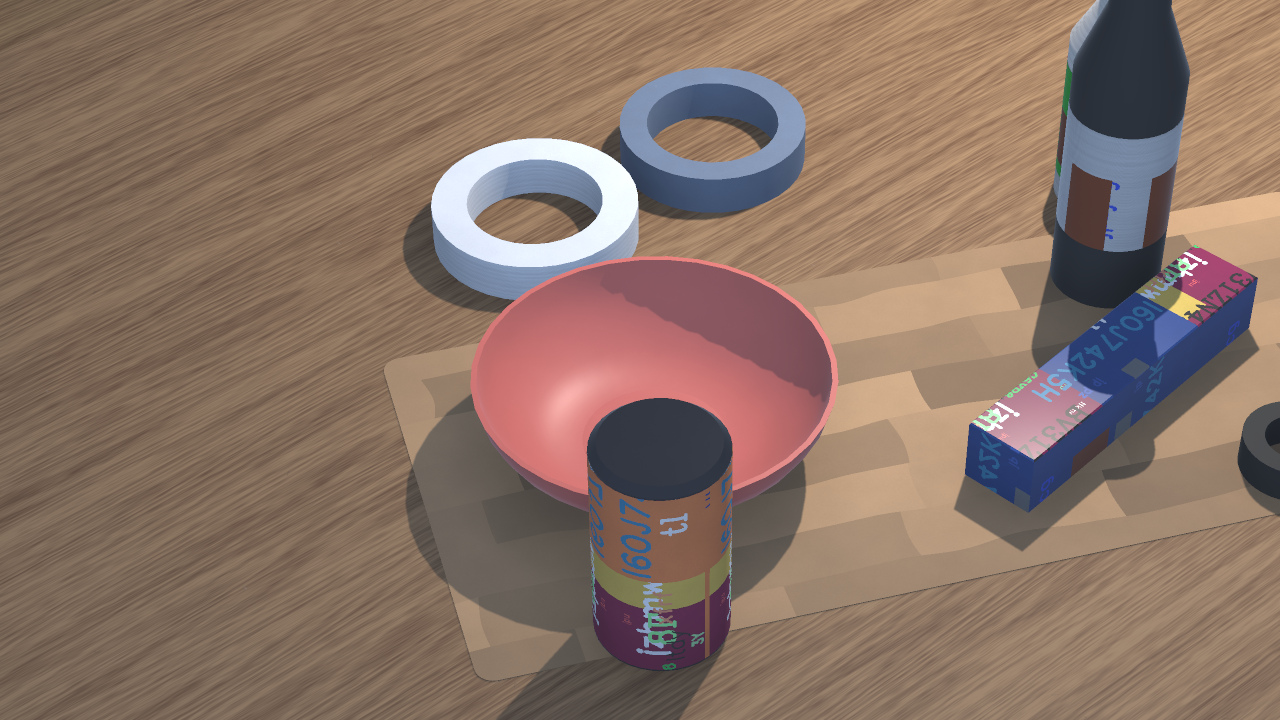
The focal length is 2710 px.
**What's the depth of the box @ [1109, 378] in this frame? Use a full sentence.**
Seen from the camera, the box @ [1109, 378] lies at a depth of 4.5 ft.

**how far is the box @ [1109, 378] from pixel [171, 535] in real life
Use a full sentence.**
The real-world distance between pixel [171, 535] and the box @ [1109, 378] is approximately 1.6 ft.

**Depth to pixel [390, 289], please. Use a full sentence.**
The photo places pixel [390, 289] at a depth of 4.9 ft.

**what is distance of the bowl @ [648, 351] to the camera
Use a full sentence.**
The bowl @ [648, 351] lies at roughly 4.7 ft from the camera.

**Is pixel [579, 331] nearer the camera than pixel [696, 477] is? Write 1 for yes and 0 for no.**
0

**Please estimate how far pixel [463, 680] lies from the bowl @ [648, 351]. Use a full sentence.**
Going straight from pixel [463, 680] to the bowl @ [648, 351] covers 0.8 ft.

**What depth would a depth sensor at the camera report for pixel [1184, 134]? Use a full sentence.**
The distance from the camera to pixel [1184, 134] is 5.2 ft.

